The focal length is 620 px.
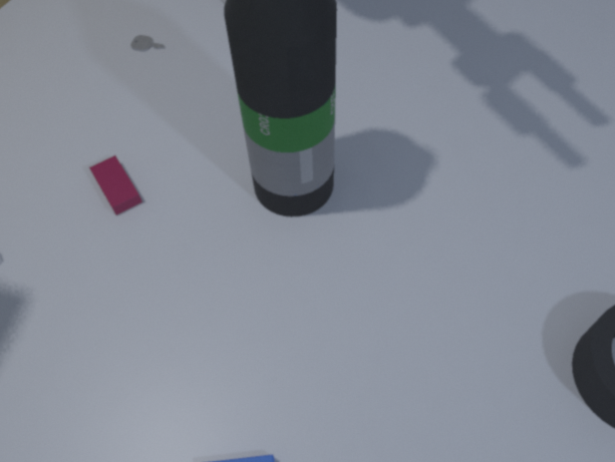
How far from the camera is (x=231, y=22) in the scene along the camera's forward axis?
1.552 ft

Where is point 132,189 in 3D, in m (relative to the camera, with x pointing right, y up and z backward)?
(-0.187, 0.044, -0.667)

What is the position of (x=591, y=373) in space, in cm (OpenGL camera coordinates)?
(24.2, -12.2, -52.9)

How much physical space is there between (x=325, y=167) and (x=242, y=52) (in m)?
0.167

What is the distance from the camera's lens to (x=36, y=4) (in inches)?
33.43

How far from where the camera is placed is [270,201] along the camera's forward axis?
64.8 cm

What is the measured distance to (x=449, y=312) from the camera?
23.69 inches

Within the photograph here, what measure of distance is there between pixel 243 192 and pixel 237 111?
0.117m

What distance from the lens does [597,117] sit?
72.3 centimetres

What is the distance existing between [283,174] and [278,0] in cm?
18.6

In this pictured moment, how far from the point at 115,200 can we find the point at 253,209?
0.478 ft

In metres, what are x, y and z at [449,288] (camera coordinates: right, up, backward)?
(0.140, -0.057, -0.615)

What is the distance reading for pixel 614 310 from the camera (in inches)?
21.53

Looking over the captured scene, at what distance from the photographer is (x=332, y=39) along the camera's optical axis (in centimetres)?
49.0

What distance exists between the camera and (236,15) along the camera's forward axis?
0.467 meters

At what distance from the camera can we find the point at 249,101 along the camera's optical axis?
52.9 centimetres
